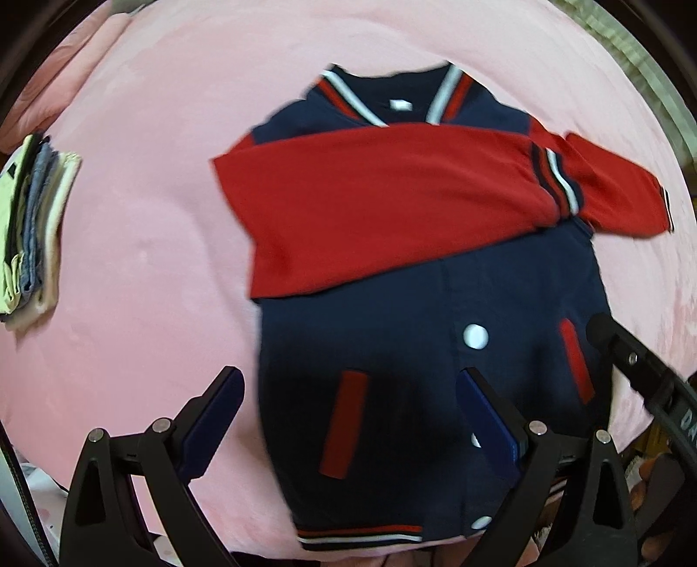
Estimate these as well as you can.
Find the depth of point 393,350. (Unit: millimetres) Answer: 159
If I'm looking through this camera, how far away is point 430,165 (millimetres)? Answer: 163
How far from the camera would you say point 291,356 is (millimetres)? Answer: 165
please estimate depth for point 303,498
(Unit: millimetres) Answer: 152
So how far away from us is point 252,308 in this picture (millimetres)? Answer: 173
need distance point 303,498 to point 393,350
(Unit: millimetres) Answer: 128
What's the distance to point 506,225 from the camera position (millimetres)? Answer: 161
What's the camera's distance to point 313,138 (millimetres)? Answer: 171
